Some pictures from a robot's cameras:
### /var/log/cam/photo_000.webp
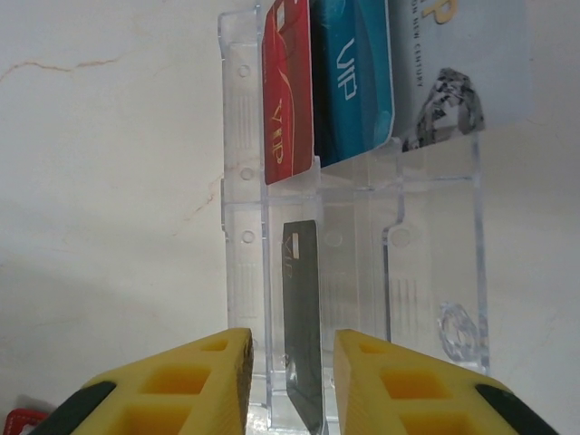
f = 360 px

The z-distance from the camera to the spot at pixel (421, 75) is 4.4 inches.
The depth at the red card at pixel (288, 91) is 6.0 inches.
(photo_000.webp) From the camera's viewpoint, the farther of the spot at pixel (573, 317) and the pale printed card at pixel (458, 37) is the spot at pixel (573, 317).
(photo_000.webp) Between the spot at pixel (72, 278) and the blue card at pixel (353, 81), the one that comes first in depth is the blue card at pixel (353, 81).
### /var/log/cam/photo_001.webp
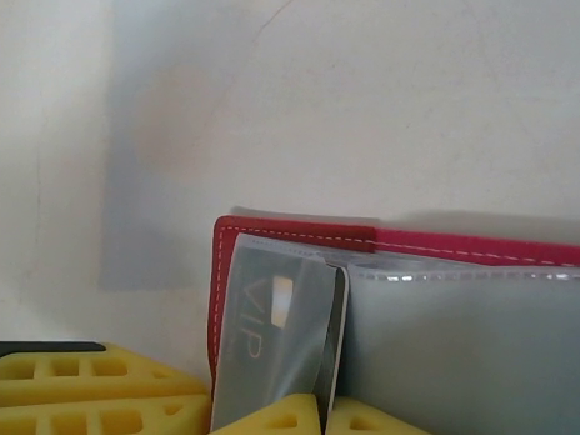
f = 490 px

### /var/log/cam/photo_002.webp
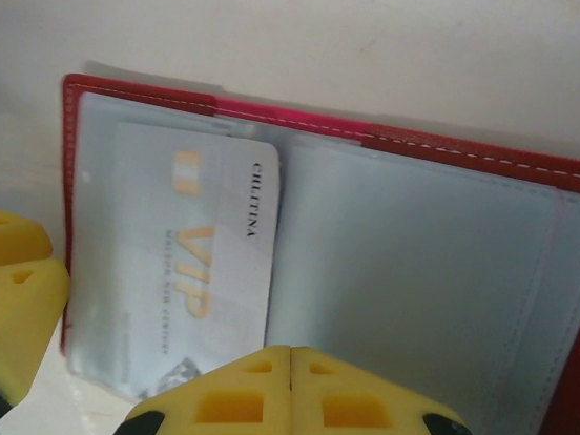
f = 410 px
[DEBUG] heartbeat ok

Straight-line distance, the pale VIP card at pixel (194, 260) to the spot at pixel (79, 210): 2.0 inches.
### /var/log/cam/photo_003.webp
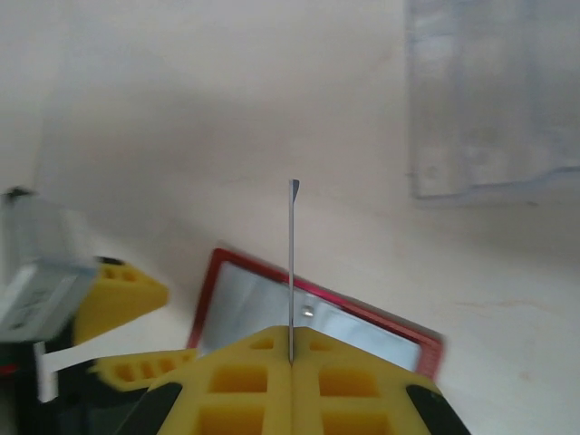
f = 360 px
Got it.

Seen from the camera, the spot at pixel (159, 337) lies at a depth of 11.0 inches.
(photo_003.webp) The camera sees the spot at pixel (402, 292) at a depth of 7.8 inches.
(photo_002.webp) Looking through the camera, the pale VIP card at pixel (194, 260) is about 4.5 inches away.
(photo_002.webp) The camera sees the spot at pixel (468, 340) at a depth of 3.5 inches.
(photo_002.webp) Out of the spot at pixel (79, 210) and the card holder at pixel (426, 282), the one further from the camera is the spot at pixel (79, 210).
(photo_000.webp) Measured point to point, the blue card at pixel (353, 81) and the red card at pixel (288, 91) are 1.4 inches apart.
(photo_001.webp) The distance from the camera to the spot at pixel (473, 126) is 3.3 inches.
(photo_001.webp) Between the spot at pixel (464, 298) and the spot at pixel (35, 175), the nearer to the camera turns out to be the spot at pixel (464, 298).
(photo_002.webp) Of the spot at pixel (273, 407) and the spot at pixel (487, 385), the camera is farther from the spot at pixel (487, 385).
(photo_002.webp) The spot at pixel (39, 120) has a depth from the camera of 6.1 inches.
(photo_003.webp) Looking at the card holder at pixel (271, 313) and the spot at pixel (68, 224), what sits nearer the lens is the spot at pixel (68, 224).
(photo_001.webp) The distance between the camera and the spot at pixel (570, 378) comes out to 2.5 inches.
